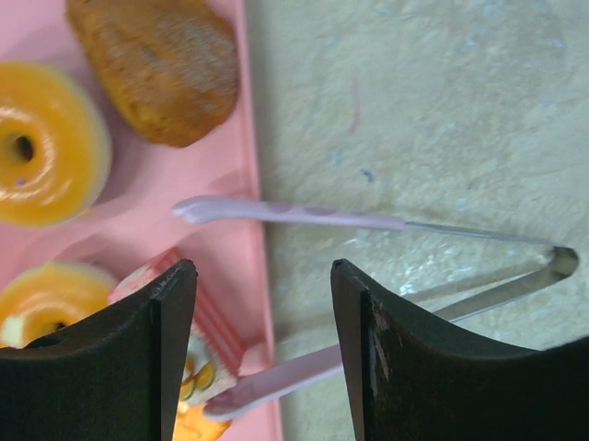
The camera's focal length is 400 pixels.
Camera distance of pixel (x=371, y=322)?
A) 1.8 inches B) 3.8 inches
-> B) 3.8 inches
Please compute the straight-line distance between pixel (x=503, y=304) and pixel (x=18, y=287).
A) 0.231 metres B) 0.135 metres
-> A) 0.231 metres
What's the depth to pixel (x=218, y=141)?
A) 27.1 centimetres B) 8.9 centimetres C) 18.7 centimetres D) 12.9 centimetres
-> C) 18.7 centimetres
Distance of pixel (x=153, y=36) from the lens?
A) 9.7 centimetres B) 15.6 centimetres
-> B) 15.6 centimetres
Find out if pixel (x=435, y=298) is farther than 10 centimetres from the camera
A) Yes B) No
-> A) Yes
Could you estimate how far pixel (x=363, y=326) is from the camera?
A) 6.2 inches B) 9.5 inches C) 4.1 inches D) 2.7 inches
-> C) 4.1 inches
